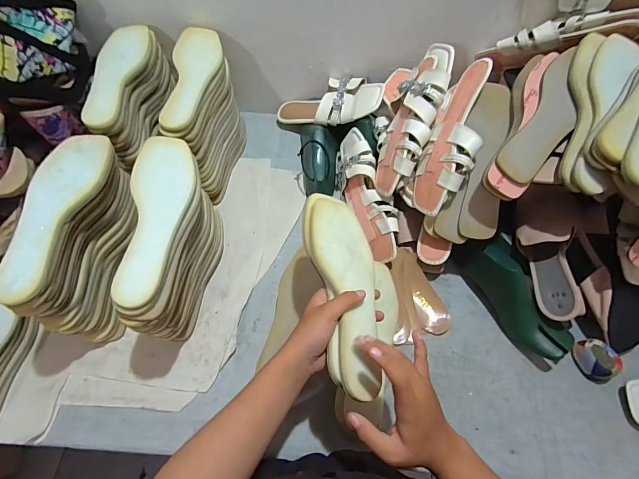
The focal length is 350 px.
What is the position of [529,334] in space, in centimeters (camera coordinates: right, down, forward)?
(34.0, 15.3, 56.1)

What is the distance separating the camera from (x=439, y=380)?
0.56 m

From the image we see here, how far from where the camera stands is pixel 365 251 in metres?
0.45

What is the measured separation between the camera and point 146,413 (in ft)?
1.71

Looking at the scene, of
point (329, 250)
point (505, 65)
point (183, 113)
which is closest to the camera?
point (329, 250)

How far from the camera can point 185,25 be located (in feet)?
2.06

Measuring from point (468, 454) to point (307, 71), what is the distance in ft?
2.24

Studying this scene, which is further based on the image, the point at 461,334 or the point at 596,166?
the point at 461,334

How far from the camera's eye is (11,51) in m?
0.51

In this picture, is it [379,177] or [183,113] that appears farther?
[379,177]

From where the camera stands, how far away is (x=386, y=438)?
337mm

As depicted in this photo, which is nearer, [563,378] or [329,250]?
[329,250]

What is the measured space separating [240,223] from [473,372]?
486 millimetres

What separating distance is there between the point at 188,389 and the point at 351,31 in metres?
0.67

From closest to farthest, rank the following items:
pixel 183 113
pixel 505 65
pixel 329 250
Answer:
pixel 329 250 → pixel 183 113 → pixel 505 65

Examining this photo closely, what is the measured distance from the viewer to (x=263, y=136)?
77.6 centimetres

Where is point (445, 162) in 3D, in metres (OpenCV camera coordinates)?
(0.192, -0.118, 0.528)

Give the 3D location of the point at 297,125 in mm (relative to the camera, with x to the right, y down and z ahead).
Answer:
(-49, -253, 768)

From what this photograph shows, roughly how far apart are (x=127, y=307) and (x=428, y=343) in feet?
1.49

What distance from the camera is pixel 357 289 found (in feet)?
1.34

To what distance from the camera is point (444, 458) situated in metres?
0.34

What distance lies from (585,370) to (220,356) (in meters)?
0.58

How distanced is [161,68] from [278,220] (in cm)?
36.0
